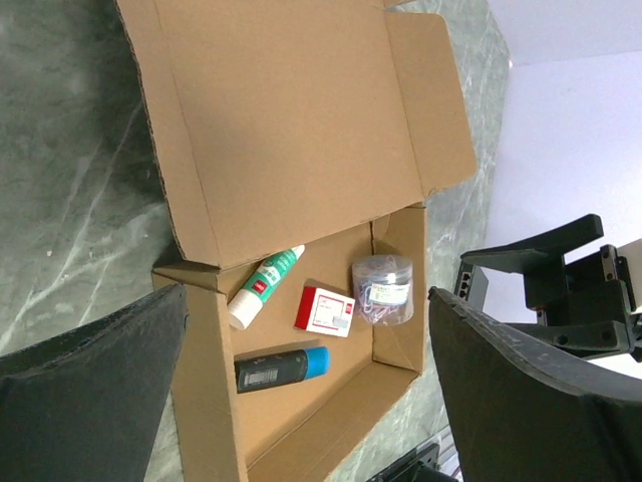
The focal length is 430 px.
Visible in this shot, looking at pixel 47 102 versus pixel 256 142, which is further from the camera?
pixel 256 142

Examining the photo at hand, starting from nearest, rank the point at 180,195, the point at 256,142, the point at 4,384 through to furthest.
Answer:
1. the point at 4,384
2. the point at 180,195
3. the point at 256,142

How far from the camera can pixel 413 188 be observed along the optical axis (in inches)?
15.88

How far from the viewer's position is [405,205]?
0.39 metres

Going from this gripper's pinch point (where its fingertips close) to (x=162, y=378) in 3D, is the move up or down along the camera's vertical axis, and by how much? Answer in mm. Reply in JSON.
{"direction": "down", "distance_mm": 22}

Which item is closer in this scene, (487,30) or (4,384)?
(4,384)

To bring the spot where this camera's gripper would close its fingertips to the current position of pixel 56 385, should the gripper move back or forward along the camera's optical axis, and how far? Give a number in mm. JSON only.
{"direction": "back", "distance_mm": 72}

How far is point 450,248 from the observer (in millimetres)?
674

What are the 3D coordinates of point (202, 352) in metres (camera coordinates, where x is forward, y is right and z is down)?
(0.242, -0.067, 0.063)

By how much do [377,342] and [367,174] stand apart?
22.0cm

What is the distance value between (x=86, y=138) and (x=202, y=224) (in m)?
0.08

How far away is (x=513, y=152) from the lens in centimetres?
87.1

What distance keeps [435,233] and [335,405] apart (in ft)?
0.99

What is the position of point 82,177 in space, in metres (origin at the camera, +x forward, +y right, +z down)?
(0.220, -0.121, -0.032)

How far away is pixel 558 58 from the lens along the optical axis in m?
0.83

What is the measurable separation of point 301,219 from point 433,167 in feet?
0.62

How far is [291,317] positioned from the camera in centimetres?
36.5

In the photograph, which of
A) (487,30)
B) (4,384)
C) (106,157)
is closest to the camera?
(4,384)

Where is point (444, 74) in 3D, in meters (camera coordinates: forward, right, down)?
(0.404, 0.116, -0.155)

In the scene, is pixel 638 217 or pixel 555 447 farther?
pixel 638 217

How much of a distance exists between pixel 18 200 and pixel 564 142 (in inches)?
34.76

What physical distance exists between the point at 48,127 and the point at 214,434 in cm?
18.8

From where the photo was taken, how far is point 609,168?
2.533 feet

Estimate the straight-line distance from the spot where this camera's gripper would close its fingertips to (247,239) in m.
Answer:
0.10

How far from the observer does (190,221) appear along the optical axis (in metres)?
0.18

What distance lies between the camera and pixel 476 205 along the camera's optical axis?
759mm

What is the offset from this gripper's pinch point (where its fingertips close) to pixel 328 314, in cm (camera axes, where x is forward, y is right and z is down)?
(23.3, 1.2, 4.7)
